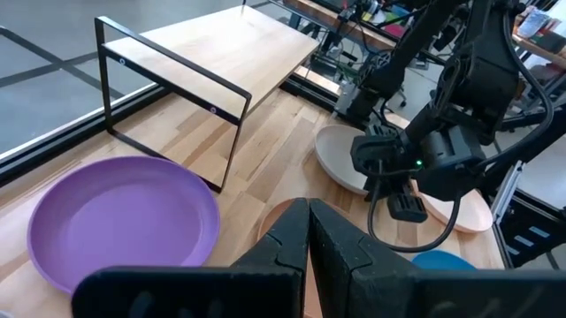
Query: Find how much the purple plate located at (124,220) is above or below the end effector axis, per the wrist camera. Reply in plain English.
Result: In the tool frame, the up-or-down offset from the tool line to the purple plate is 133 millimetres down.
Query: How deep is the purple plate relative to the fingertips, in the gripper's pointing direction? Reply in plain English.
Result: Along where the gripper points, the separation between its tips and the purple plate is 208 millimetres.
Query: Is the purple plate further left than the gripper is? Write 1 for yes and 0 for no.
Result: 1
